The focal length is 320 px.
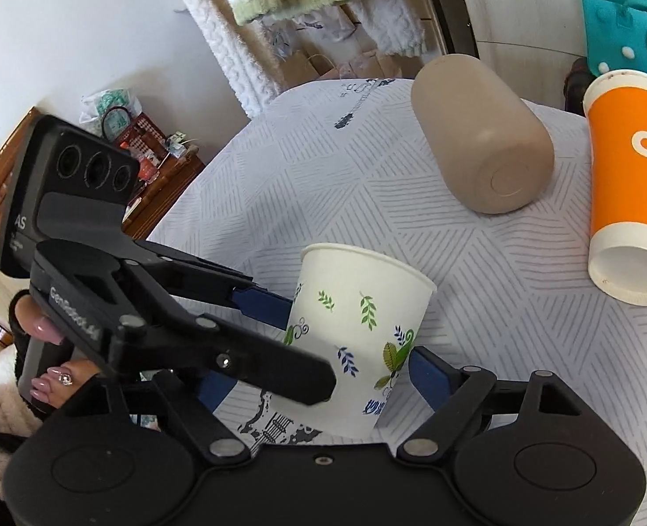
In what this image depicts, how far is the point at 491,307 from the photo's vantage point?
0.164 metres

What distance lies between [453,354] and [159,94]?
4.622ft

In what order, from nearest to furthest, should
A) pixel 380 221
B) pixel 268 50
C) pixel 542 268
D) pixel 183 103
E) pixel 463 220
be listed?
1. pixel 542 268
2. pixel 463 220
3. pixel 380 221
4. pixel 268 50
5. pixel 183 103

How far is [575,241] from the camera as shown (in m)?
0.158

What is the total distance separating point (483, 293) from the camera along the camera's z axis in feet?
0.561

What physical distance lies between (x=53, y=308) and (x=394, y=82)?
36.7 centimetres

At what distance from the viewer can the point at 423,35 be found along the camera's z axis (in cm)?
79.3

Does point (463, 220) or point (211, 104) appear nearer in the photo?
point (463, 220)

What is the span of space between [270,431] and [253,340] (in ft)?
0.373

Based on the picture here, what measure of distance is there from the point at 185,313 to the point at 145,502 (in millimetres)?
64

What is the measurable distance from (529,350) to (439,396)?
8.0 cm

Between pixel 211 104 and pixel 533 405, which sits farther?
pixel 211 104

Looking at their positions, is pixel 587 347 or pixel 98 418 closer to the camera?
pixel 98 418

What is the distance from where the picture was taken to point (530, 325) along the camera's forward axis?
0.149m

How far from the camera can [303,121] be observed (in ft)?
1.163

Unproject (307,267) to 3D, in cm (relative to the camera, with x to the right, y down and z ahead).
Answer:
(-0.6, 0.2, 13.5)

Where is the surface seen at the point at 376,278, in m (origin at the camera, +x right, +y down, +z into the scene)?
(0.020, 0.006, 0.124)

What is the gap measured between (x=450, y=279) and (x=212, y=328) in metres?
0.142

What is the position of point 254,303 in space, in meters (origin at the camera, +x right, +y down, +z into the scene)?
(-0.039, 0.023, 0.185)

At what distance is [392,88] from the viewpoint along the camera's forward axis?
0.318 m

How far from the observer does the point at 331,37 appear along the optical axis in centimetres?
105.9

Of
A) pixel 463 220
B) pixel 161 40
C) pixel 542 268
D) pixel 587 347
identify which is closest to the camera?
pixel 587 347

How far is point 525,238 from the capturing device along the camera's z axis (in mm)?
174
